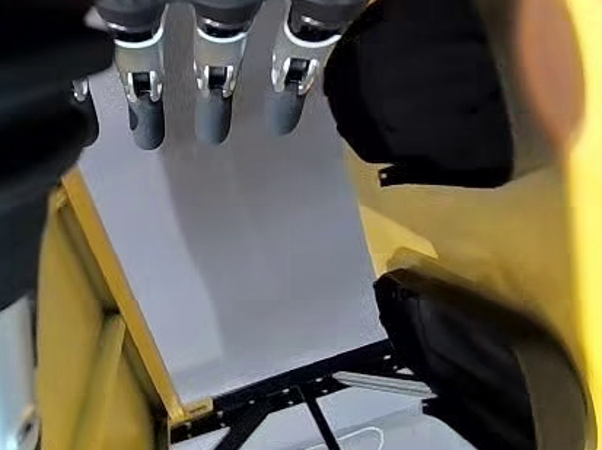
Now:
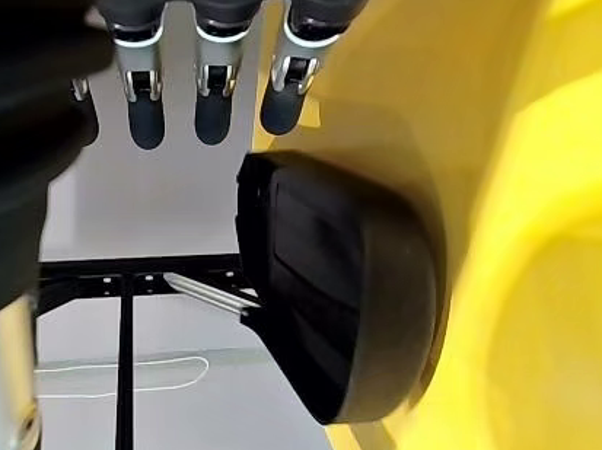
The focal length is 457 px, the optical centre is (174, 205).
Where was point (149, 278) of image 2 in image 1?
[319, 380]
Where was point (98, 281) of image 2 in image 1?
[281, 395]
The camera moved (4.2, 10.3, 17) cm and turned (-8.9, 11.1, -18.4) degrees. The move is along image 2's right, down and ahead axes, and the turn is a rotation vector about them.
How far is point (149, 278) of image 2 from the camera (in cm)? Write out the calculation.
In image 1: (319, 380)
Lens distortion: small
With the camera's turn undone = (319, 380) rotated by (8.9, -11.1, 18.4) degrees = (177, 320)
Parallax in y = 320 - 278 = 42 px
Pixels from centre = 320 - 205 = 115 px
Depth = (focal length × move down - pixels from centre × move ahead) / parallax = (457 × 10.3 - 115 × 17) / 42 = (4707.1 - 1955) / 42 = 2752.1 / 42 = 65.5 cm
